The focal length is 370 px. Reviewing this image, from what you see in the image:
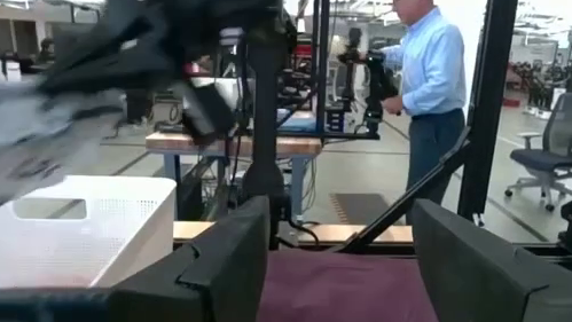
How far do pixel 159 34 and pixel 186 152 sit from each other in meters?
1.44

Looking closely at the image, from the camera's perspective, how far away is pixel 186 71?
0.29m

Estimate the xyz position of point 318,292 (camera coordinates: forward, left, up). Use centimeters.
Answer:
(50.2, -4.4, -17.8)

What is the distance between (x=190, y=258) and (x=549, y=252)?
0.83 m

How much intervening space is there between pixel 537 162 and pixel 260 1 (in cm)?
398.7

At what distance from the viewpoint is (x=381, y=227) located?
0.65m

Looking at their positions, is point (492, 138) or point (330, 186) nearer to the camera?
point (492, 138)

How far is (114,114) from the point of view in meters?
0.29

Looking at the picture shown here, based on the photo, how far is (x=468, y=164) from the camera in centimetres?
61.7

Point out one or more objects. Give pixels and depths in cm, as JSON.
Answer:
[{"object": "person", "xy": [428, 59], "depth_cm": 179.0}]

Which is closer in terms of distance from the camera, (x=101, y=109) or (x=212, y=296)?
(x=212, y=296)

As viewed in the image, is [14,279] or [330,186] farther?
[330,186]

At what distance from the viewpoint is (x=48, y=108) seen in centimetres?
25.2

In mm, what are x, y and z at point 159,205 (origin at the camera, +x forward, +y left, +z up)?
(375, 123, -44)

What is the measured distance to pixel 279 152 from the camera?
172.8cm

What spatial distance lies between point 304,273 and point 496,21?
485 millimetres

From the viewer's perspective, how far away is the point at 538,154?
11.408ft

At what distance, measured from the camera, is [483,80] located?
57.4 centimetres
